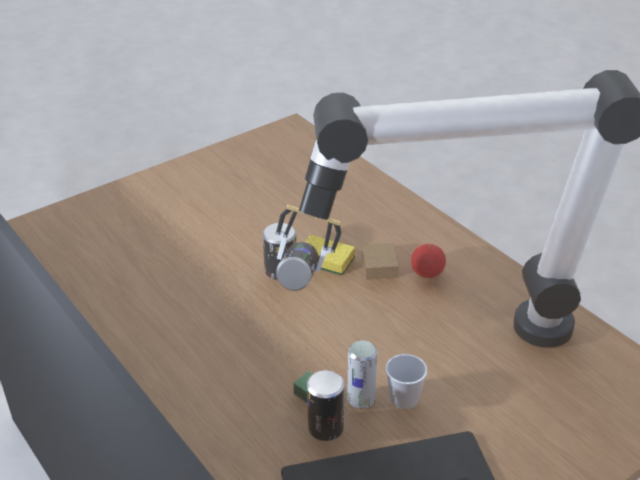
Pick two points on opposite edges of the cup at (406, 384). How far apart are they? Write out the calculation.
Actual size ≈ 10.0 cm
Opposite edges: (406, 354), (406, 408)
Apparent size = 408 − 354 = 54 px
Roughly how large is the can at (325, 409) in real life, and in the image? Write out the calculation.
Actual size ≈ 13.0 cm
Opposite edges: (325, 371), (325, 440)
Apparent size = 440 − 371 = 69 px
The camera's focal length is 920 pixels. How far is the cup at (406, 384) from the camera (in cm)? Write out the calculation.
Distance from the camera = focal length × actual size / apparent size = 920 × 10.0 / 54 = 170.4 cm
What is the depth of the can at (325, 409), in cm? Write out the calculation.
Distance from the camera = focal length × actual size / apparent size = 920 × 13.0 / 69 = 173.3 cm
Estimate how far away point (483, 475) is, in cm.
158.7
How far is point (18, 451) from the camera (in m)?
2.47
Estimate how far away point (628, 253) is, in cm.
313.3
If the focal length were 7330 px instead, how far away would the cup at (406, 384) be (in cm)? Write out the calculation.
Distance from the camera = focal length × actual size / apparent size = 7330 × 10.0 / 54 = 1357.4 cm
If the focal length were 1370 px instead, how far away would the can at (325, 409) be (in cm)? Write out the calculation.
Distance from the camera = focal length × actual size / apparent size = 1370 × 13.0 / 69 = 258.1 cm
